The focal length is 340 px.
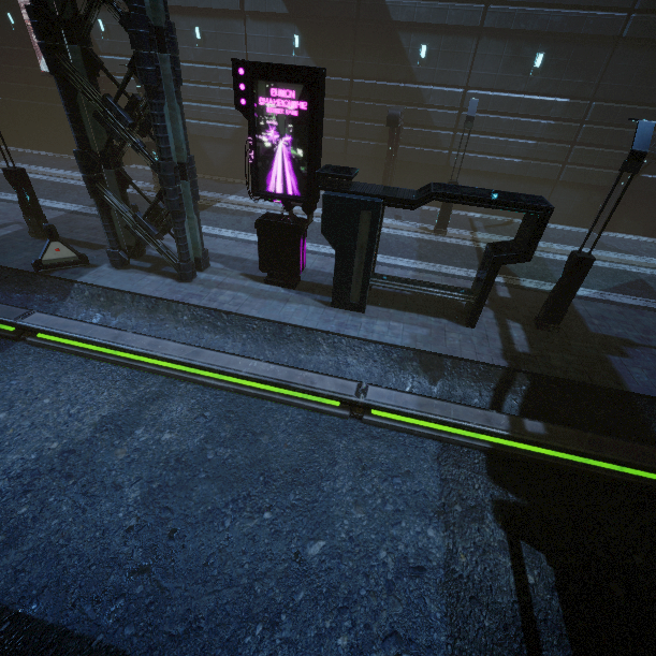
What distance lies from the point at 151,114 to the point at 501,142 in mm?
17422

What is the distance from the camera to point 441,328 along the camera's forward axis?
34.4 ft

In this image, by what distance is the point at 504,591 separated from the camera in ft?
19.4

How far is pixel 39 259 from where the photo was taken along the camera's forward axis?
11.4 metres

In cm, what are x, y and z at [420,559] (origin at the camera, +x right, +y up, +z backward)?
(170, -426, -623)

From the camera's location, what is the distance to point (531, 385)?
30.0ft

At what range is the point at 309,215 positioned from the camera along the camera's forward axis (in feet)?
33.9

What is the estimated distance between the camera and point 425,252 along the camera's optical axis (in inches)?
599

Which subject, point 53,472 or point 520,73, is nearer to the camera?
point 53,472

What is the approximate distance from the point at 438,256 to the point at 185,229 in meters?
10.2

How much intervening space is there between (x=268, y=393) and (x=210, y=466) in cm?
226

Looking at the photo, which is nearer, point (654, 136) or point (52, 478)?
point (52, 478)

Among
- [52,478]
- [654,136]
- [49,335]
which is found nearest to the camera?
[52,478]

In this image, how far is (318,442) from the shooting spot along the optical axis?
26.7 feet

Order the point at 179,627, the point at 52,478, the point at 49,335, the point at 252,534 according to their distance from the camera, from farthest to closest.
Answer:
the point at 49,335
the point at 52,478
the point at 252,534
the point at 179,627

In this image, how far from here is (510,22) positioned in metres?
15.9

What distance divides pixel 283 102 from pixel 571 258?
8.85 metres

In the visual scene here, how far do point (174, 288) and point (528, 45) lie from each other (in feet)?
64.1

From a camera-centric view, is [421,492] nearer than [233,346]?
Yes

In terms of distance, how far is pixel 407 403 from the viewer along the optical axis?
8367 millimetres

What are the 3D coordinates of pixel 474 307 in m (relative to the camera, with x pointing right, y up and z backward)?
(4.35, 0.61, -10.20)

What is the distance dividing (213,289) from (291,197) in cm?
395

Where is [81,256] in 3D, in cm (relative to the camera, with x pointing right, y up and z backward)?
(-849, 247, -1195)
